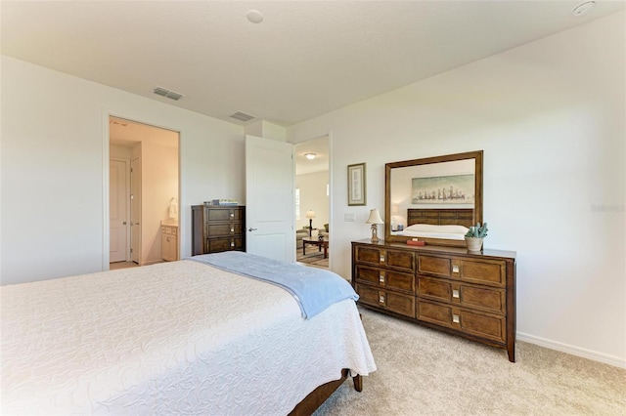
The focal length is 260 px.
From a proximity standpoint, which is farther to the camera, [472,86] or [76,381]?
[472,86]

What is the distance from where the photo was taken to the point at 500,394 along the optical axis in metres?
1.65

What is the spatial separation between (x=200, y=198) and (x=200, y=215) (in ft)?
1.31

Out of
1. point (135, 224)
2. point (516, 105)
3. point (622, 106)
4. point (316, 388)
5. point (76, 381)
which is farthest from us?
point (135, 224)

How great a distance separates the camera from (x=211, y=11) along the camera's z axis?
189 cm

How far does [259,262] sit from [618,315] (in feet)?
9.05

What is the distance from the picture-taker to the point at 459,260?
2289 mm

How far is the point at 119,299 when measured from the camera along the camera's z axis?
133 cm

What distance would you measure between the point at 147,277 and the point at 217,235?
1.95 metres

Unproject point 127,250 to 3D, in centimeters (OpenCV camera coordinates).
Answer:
(-395, 91, 549)

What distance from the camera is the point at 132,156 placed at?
221 inches

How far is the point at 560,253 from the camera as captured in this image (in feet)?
7.09

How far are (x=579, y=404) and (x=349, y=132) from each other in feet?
10.8

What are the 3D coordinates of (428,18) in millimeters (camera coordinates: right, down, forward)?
(890, -1461, 1976)

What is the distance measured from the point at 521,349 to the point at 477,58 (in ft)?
8.86

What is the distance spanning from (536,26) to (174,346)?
10.7 ft

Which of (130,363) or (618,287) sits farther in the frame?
(618,287)

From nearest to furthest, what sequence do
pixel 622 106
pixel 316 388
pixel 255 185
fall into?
pixel 316 388
pixel 622 106
pixel 255 185

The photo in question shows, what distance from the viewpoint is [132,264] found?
5.36 metres

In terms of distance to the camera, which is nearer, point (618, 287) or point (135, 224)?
point (618, 287)

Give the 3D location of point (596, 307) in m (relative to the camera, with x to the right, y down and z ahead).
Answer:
(2.23, 0.78, 2.03)

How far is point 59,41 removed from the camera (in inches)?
87.2

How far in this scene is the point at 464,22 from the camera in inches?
80.0
